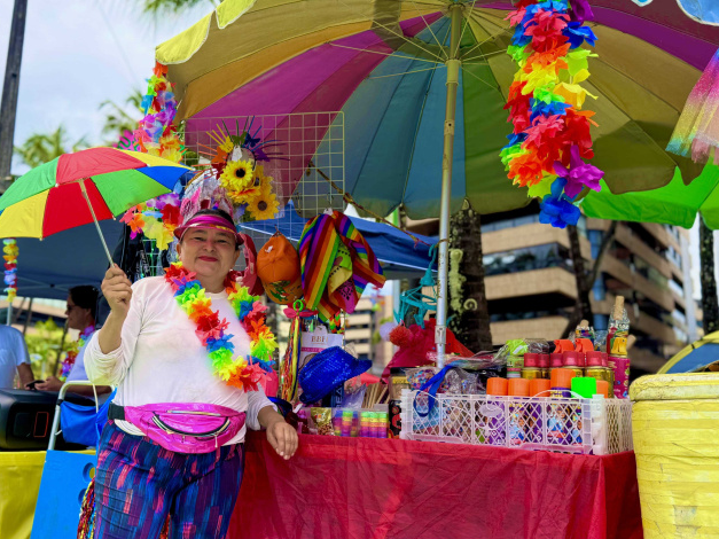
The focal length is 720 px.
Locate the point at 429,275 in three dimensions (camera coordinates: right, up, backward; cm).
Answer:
(34, -3, -360)

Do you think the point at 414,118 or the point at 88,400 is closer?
the point at 88,400

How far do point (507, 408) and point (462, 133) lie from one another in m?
2.72

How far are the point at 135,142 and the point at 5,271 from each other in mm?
4117

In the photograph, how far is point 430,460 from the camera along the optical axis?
7.75ft

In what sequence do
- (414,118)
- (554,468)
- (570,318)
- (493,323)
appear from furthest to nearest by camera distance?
(493,323) → (570,318) → (414,118) → (554,468)

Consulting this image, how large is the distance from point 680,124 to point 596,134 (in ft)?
5.93

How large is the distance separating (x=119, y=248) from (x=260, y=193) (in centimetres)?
115

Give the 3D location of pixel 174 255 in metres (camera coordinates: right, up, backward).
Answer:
(-0.85, 0.07, -3.28)

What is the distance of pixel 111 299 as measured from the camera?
92.5 inches

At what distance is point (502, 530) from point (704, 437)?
0.69 meters

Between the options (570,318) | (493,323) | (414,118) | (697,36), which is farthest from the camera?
(493,323)

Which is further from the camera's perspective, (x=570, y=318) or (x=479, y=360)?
(x=570, y=318)

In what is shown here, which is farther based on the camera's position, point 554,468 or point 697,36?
point 697,36

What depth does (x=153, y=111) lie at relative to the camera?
357cm

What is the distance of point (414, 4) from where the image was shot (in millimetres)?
3472

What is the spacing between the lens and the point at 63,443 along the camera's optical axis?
390 cm

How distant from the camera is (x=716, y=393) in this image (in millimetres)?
1821

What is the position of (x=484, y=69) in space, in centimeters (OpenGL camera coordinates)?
(71, 115, -425)

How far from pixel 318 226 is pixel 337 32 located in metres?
1.09

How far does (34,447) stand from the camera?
384 cm

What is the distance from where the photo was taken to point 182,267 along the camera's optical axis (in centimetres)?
267

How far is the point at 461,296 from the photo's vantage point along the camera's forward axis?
6.50 metres
